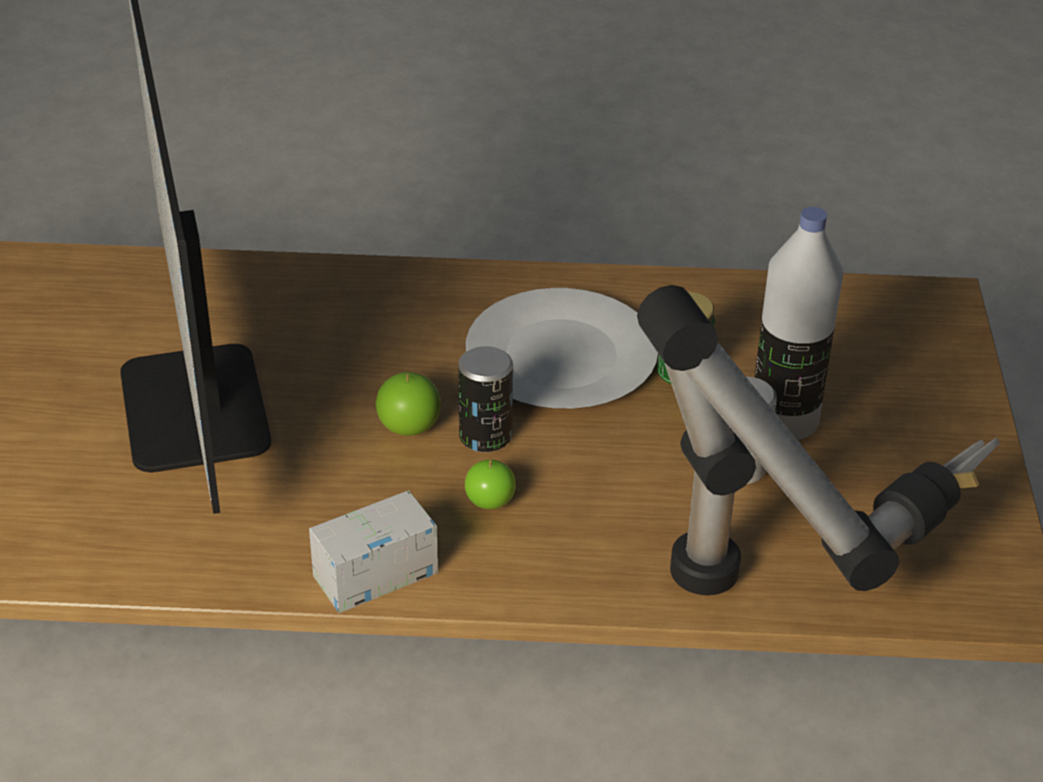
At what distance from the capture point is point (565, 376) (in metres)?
2.310

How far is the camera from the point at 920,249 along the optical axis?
3824 mm

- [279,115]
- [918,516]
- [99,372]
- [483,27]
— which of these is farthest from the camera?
[483,27]

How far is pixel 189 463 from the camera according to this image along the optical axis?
216.7 centimetres

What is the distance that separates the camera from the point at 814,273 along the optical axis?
207.4cm

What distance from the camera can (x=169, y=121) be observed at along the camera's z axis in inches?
164.25

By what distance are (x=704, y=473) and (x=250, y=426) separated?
61.9 cm

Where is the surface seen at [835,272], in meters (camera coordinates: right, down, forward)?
(0.367, -0.139, 2.088)

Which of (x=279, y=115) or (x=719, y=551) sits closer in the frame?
(x=719, y=551)

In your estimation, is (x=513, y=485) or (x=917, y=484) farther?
(x=513, y=485)

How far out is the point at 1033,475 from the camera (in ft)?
10.767

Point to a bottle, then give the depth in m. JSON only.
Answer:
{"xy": [800, 322], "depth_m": 2.109}

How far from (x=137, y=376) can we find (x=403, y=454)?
0.371 metres

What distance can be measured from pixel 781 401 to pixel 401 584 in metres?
0.528

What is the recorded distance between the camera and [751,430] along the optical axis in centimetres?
183.2

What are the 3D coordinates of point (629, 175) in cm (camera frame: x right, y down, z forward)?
(24.4, -48.5, 402.5)

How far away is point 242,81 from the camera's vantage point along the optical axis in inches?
169.93

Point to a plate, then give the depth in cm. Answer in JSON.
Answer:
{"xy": [567, 346], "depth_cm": 235.8}

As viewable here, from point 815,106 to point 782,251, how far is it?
2.269m
